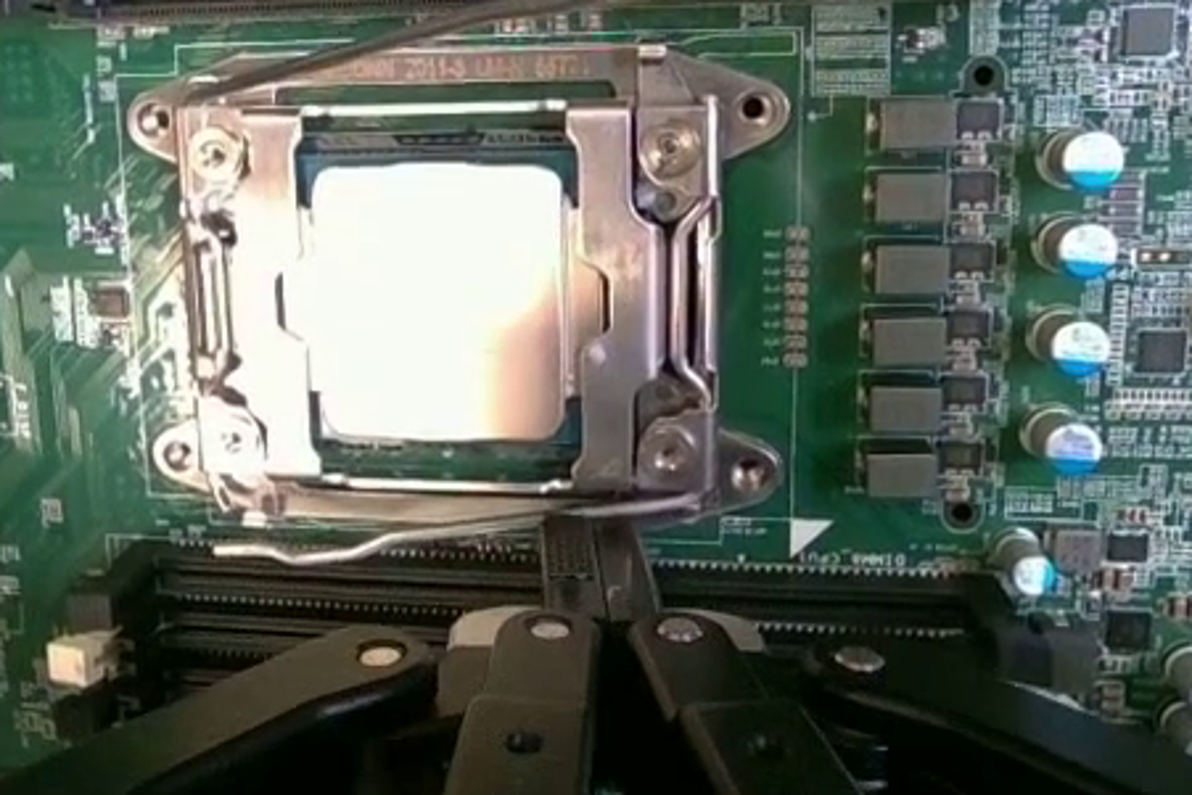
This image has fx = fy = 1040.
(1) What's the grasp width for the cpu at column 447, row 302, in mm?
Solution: 43 mm.
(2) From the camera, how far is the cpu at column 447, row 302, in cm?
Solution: 15.7 cm.
